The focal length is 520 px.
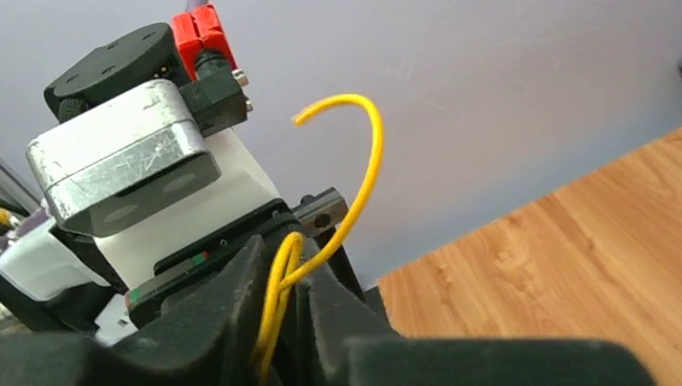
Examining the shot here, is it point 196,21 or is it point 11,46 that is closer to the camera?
point 196,21

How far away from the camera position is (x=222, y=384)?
73 mm

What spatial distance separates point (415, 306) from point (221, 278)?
0.604 metres

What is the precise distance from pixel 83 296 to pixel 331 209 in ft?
1.278

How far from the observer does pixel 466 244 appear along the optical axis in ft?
2.374

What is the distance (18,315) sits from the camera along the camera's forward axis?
444 millimetres

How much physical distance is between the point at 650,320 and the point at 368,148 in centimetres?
36.6

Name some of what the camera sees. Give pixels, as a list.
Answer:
- yellow cable (374, 155)

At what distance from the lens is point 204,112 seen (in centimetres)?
13.8

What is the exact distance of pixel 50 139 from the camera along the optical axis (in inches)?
5.15

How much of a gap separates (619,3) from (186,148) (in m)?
0.678

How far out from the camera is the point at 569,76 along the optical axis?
0.688 meters

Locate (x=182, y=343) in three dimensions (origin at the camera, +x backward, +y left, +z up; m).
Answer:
(-0.073, 0.023, -0.022)

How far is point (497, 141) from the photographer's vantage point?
72.3cm

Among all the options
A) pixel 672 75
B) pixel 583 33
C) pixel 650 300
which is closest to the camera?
pixel 650 300

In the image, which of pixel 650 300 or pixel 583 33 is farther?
pixel 583 33

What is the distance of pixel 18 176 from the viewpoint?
2.118 feet

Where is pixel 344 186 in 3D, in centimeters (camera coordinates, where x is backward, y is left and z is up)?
(-72.6, -0.3, 0.9)
